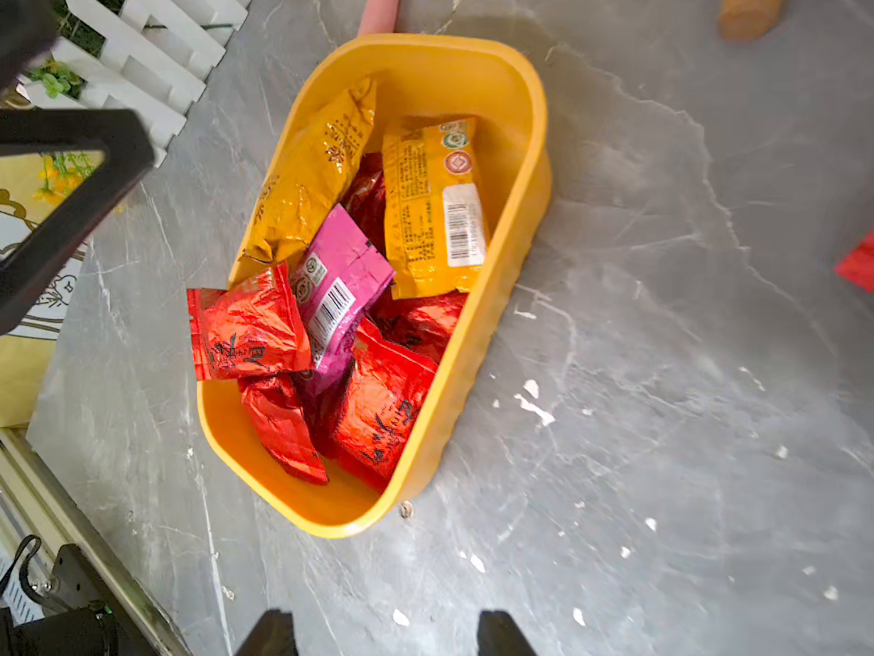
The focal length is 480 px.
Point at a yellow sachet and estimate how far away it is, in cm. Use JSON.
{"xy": [435, 216], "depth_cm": 24.7}
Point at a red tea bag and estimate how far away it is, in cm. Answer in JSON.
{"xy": [250, 337], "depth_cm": 26.1}
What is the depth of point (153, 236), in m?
0.475
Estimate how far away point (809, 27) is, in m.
0.219
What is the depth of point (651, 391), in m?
0.232
